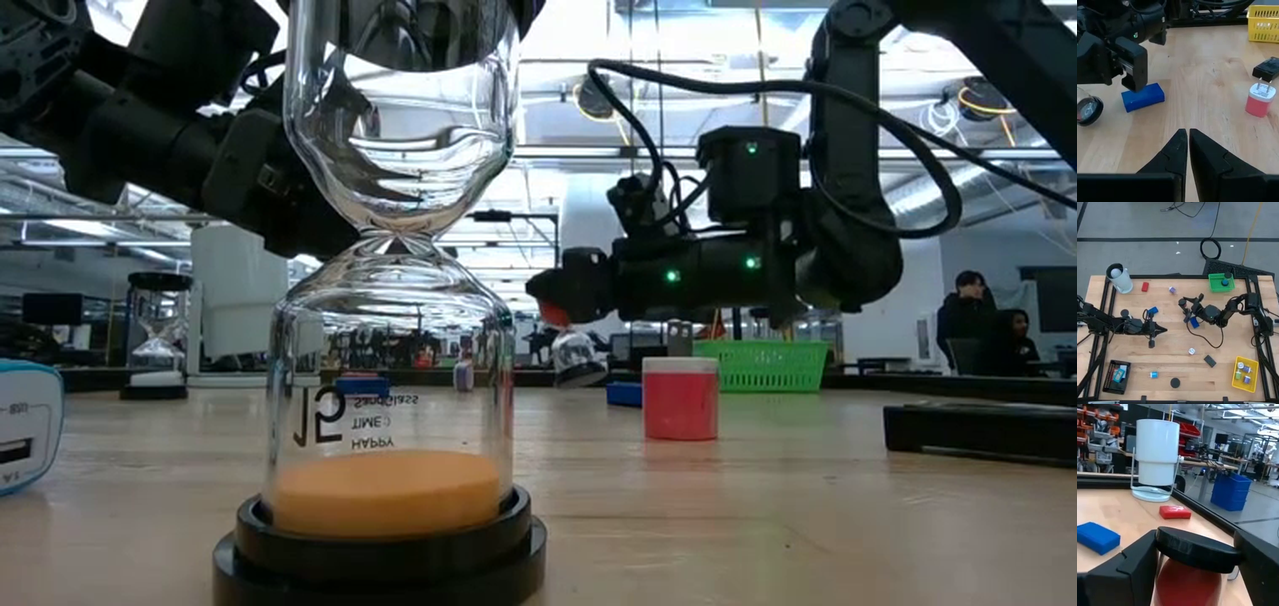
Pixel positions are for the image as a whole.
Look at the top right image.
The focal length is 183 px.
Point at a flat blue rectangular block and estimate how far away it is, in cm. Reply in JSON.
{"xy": [1142, 96], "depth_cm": 27.6}
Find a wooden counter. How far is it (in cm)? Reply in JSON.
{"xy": [1213, 101], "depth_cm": 28.0}
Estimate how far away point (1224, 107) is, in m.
0.267
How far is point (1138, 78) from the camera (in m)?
0.196
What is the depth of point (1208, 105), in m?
0.273
